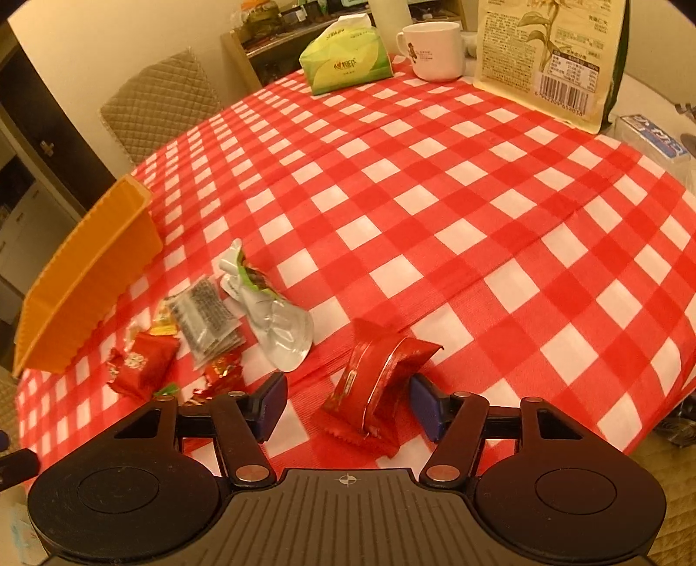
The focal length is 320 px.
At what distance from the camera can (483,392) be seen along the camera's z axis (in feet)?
0.530

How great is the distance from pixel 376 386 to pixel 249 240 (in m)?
0.195

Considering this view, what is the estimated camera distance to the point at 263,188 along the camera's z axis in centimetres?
32.5

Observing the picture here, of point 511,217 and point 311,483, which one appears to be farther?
point 511,217

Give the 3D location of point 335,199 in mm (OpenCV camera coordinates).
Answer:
(-10, -92, 283)

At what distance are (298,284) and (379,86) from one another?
35.5cm

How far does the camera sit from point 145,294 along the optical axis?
29.8 centimetres

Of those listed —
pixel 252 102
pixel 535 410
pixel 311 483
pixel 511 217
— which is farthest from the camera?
pixel 252 102

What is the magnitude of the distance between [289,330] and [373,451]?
0.300ft

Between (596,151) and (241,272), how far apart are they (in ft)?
1.123

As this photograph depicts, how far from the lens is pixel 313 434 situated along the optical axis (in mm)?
175

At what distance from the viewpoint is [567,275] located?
0.178 m

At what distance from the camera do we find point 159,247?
1.075 feet

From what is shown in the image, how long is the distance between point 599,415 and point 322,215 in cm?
25.5

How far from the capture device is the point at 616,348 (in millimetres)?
144

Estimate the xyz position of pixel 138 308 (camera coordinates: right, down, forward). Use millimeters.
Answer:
(-218, 7, 292)

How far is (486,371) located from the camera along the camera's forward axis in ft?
0.548

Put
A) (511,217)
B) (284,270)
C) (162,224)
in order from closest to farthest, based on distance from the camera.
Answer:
(511,217)
(284,270)
(162,224)

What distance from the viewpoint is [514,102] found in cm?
30.1

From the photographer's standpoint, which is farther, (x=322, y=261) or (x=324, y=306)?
(x=322, y=261)

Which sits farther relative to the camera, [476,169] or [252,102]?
[252,102]

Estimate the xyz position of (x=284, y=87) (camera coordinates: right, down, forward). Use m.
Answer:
(-0.124, -0.426, 0.541)

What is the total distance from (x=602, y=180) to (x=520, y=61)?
7.34 inches
